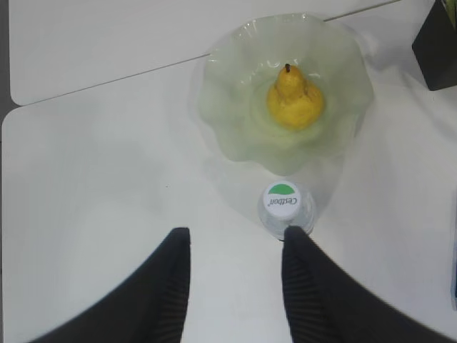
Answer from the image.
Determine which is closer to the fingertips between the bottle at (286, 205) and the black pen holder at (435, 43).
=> The bottle — that one's closer.
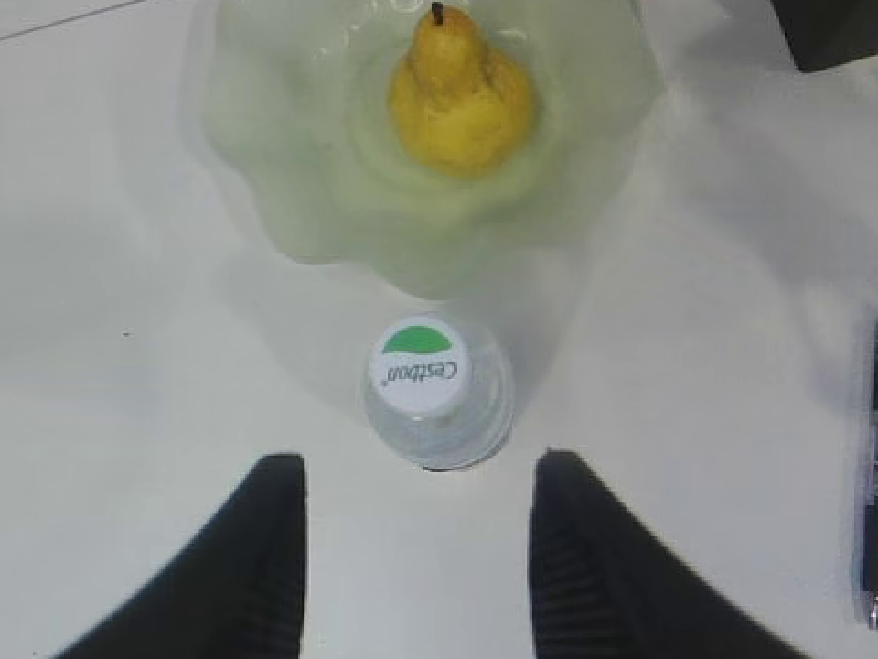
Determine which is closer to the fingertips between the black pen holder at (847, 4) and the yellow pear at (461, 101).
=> The yellow pear — that one's closer.
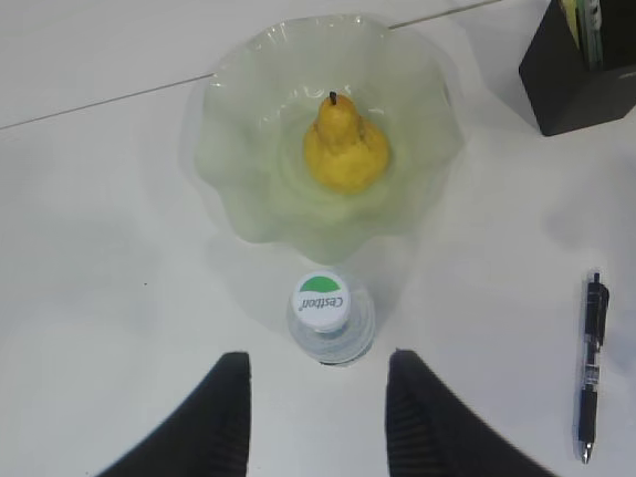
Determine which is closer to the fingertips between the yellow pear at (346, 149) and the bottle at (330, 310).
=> The bottle — that one's closer.
